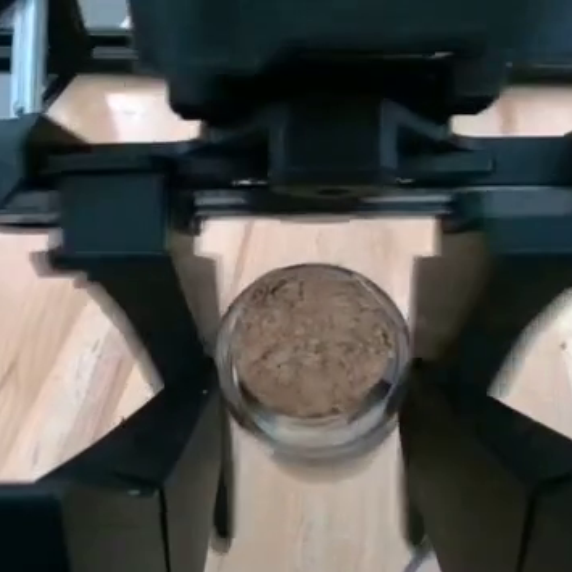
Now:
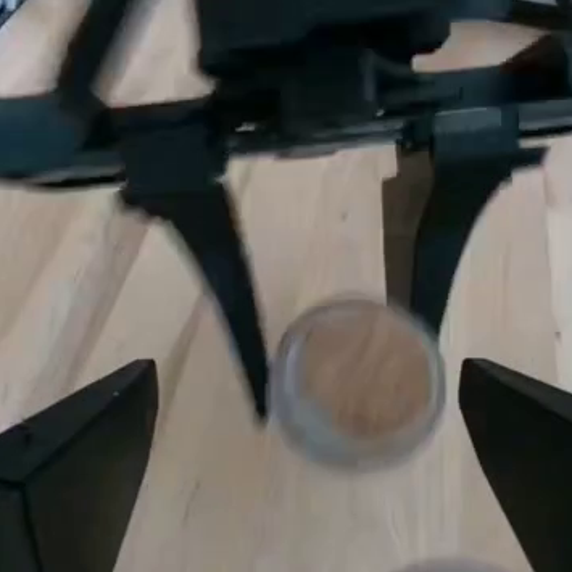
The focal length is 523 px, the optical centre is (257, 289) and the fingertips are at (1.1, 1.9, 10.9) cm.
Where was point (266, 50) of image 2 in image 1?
[243, 84]
